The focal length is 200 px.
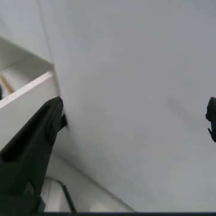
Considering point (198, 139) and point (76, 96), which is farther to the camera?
point (76, 96)

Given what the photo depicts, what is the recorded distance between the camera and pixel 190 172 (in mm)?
315

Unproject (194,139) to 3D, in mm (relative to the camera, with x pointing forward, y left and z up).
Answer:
(269, -122, -45)

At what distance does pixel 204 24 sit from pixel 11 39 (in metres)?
0.402

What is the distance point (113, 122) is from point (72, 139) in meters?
0.239

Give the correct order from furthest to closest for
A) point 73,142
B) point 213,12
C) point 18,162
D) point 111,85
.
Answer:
point 73,142
point 111,85
point 213,12
point 18,162

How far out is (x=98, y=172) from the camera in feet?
1.960

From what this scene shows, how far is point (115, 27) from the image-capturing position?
24.6 cm

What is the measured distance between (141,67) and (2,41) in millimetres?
538

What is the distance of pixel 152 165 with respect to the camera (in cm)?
37.3

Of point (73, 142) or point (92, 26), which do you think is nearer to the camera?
point (92, 26)

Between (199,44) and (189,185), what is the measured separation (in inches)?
9.78

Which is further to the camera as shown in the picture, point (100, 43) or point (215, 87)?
point (100, 43)

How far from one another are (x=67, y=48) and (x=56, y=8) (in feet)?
0.202

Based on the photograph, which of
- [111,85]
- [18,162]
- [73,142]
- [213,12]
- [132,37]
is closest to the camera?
[18,162]

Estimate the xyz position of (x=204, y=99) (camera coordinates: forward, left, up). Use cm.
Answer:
(22.5, -11.4, 1.0)

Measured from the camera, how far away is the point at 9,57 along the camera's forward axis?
662 millimetres

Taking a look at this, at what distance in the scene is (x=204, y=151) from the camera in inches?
10.61

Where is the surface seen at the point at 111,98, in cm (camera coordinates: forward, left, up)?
(33.7, -0.6, 1.7)

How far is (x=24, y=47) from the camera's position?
16.60 inches

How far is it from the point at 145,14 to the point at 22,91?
11.33 inches

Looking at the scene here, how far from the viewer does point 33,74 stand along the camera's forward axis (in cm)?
62.4

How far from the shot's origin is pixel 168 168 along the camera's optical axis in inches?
13.61
